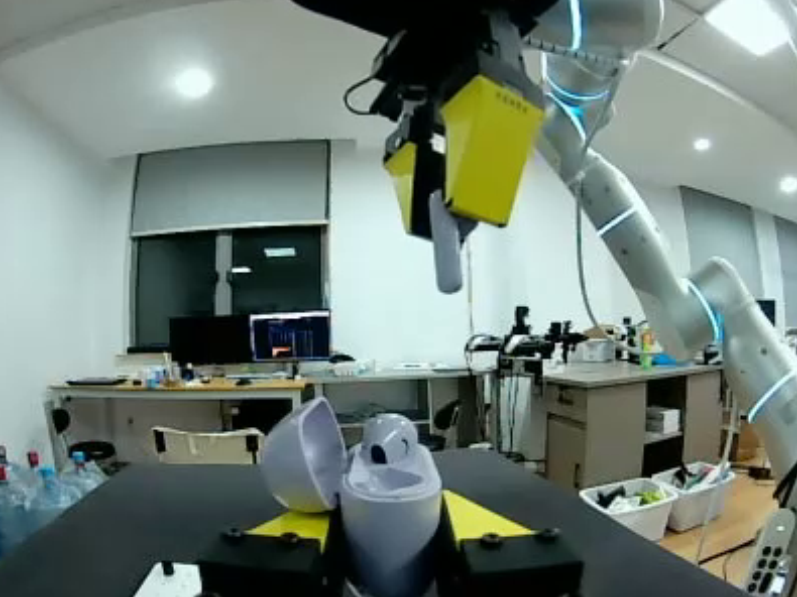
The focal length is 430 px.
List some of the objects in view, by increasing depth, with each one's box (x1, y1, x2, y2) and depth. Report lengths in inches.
white plastic bin: [654, 462, 734, 532], 51.5 in
white plastic bin: [579, 478, 676, 541], 52.1 in
white chair: [151, 426, 264, 466], 55.3 in
gray cabinet: [547, 383, 646, 490], 65.2 in
gray cabinet: [682, 371, 722, 462], 69.9 in
computer monitor: [169, 315, 252, 365], 100.2 in
computer monitor: [250, 311, 331, 363], 105.9 in

